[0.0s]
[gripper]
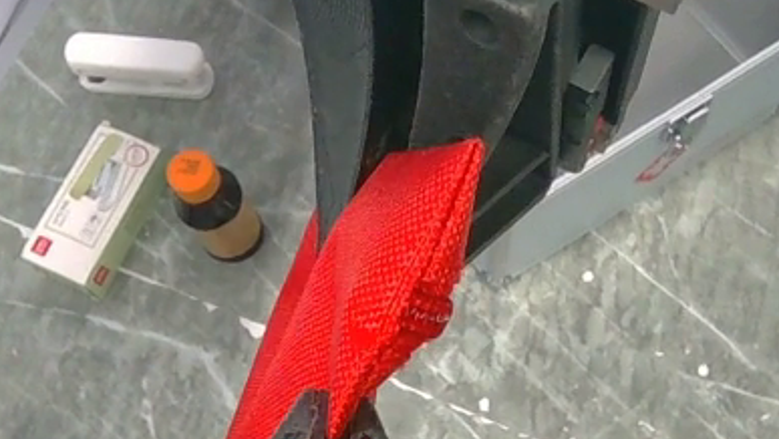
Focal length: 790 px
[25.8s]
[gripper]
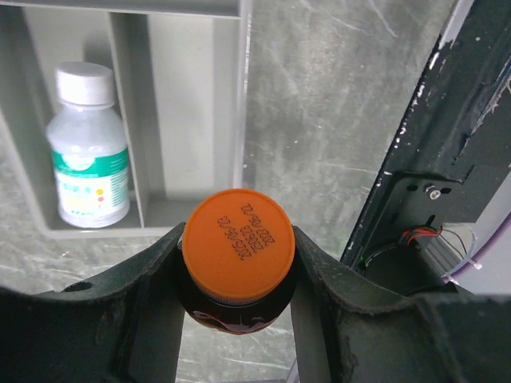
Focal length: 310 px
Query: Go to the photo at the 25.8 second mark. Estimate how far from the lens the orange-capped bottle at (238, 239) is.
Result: Somewhere near 10.5 centimetres.
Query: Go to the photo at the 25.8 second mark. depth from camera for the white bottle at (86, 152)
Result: Its depth is about 18.1 centimetres.
